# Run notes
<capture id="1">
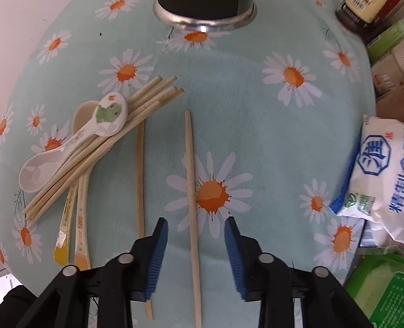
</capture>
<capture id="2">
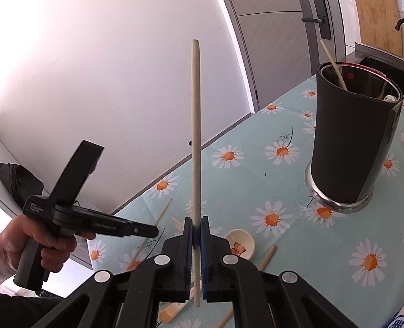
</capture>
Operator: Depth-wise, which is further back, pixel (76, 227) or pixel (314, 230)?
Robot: pixel (314, 230)
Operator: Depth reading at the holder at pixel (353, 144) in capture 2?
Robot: roughly 147 mm
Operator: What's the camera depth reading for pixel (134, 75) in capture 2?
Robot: roughly 1173 mm
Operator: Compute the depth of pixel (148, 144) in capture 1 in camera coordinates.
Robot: roughly 145 mm
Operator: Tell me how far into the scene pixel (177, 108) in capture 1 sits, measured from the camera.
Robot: roughly 148 mm
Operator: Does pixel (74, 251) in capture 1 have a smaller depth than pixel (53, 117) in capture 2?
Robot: yep
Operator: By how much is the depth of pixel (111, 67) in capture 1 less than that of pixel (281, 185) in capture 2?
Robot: 115 mm
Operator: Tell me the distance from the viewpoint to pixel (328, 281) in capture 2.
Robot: roughly 151 mm
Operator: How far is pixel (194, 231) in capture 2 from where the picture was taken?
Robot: roughly 114 mm
